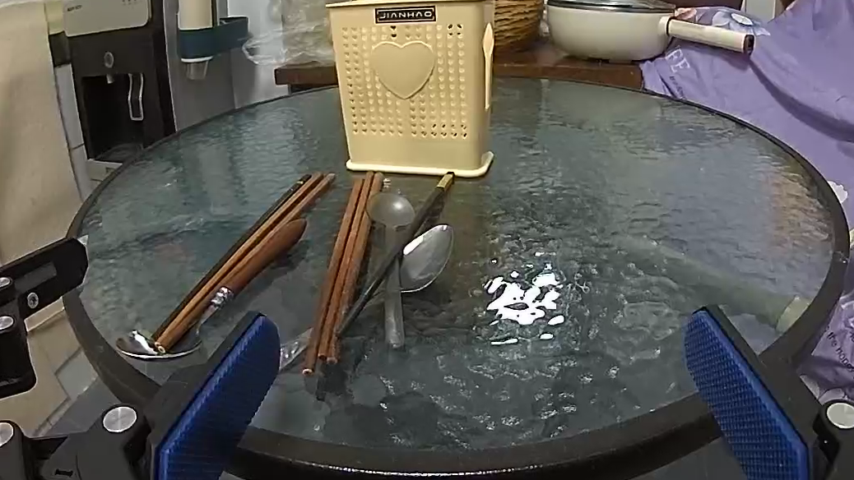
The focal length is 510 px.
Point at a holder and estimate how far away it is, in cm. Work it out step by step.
Location: (415, 99)
Edge pixels: (338, 87), (492, 87)
Size in the image = 492 - 338 = 154 px
Actual size ≈ 13.8 cm
Depth = focal length × actual size / size in the image = 510 × 13.8 / 154 = 45.7 cm
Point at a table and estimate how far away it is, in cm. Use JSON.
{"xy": [649, 190], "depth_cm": 42.0}
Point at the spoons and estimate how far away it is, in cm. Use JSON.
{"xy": [423, 260], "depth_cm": 29.1}
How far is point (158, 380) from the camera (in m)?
0.195
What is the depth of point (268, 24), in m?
1.080
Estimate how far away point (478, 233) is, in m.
0.354
